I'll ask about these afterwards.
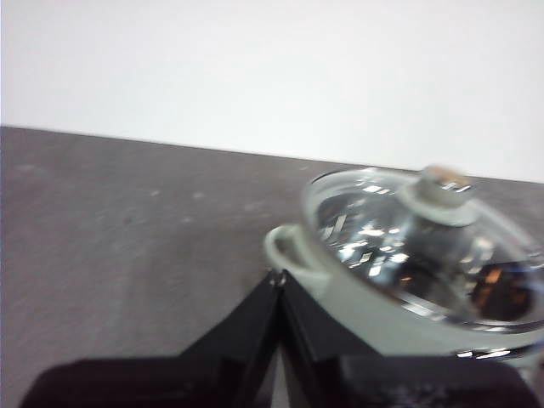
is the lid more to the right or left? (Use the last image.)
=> right
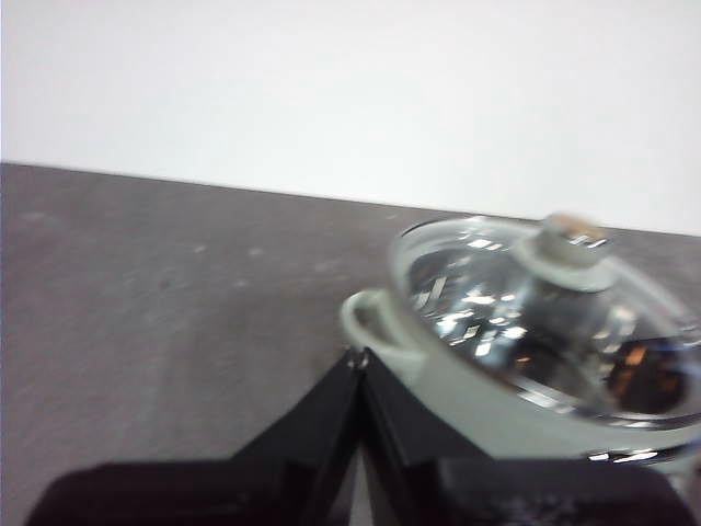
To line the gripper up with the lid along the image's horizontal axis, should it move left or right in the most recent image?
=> right
